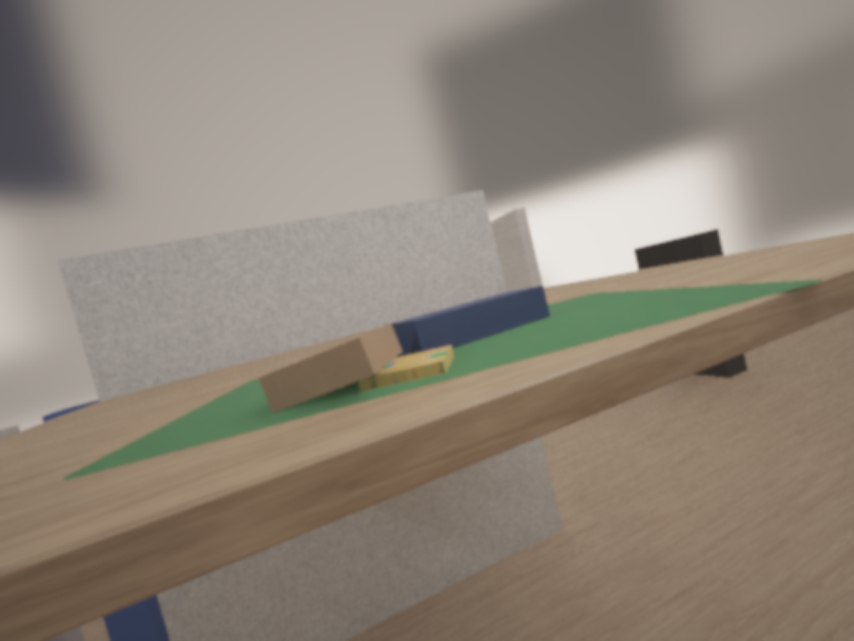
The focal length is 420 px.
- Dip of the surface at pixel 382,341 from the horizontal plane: 82 degrees
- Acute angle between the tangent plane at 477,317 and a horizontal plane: 90 degrees
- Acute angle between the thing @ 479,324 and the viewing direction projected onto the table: 62 degrees
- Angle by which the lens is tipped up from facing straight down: 87 degrees
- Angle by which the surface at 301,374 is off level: 90 degrees
